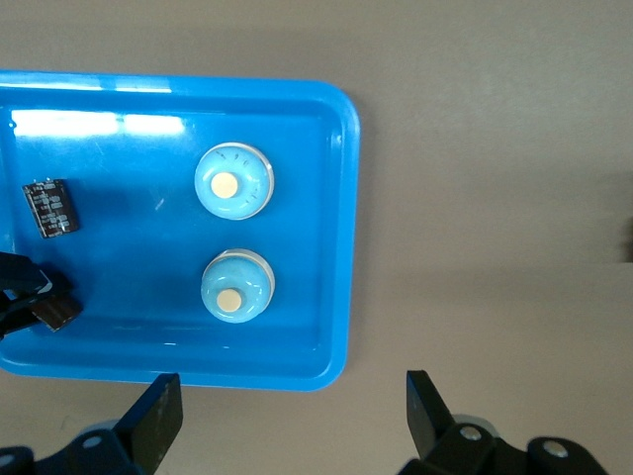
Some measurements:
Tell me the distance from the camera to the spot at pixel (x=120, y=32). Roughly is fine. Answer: Maybe 306 millimetres.
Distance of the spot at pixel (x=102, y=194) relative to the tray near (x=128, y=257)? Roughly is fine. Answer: I'd say 60 millimetres.
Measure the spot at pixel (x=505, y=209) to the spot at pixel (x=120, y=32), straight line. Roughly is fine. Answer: Roughly 353 millimetres.
